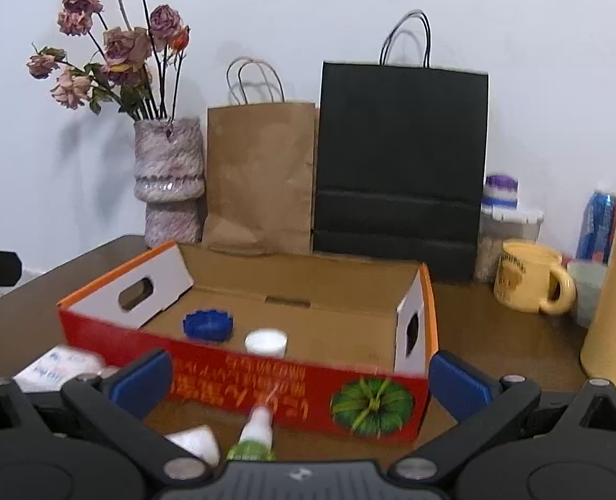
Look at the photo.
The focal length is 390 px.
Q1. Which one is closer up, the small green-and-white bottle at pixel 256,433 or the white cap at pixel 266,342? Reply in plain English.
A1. Weighing the small green-and-white bottle at pixel 256,433 against the white cap at pixel 266,342 for camera distance, the nearer is the small green-and-white bottle.

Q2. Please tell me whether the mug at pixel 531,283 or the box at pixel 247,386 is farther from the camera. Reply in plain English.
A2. Of the mug at pixel 531,283 and the box at pixel 247,386, the camera is farther from the mug.

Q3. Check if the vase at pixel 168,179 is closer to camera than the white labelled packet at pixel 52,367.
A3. no

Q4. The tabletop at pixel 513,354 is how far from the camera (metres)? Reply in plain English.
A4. Measured from the camera, the tabletop at pixel 513,354 is 0.388 meters away.

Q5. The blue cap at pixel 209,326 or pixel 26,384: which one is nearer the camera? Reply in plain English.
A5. From the camera's viewpoint, the closer of the blue cap at pixel 209,326 and pixel 26,384 is pixel 26,384.

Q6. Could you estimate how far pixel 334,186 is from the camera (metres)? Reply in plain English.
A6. Looking through the camera, pixel 334,186 is about 0.593 meters away.

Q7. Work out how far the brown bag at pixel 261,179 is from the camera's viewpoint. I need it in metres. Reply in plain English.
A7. The z-distance from the camera to the brown bag at pixel 261,179 is 0.660 meters.

